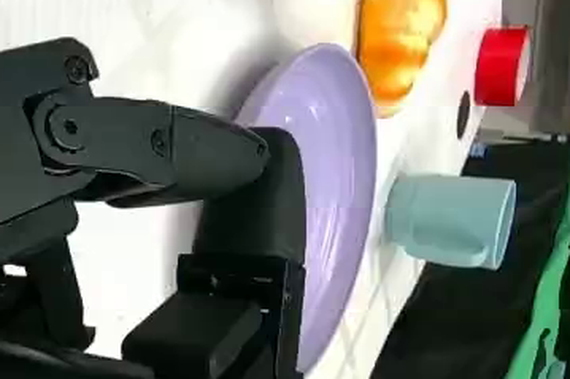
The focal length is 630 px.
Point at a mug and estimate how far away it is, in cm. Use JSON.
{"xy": [450, 221], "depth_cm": 52.2}
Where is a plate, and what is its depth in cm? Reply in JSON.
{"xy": [329, 194], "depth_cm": 41.1}
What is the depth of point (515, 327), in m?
0.951
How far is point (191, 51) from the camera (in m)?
0.268
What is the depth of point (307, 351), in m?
0.399
